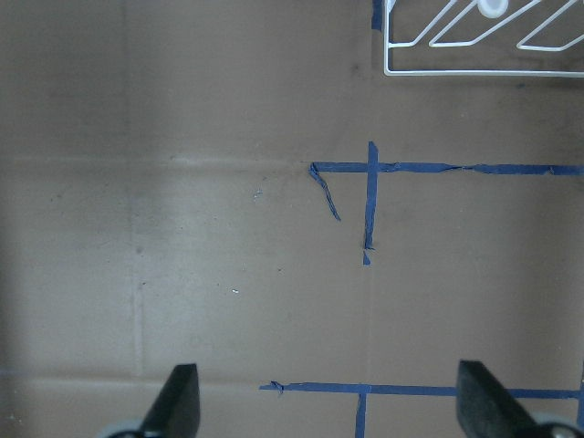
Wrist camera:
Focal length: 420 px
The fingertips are 11.3 in off the table.
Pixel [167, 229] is 0.0 in above the table.
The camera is 17.3 in above the table.
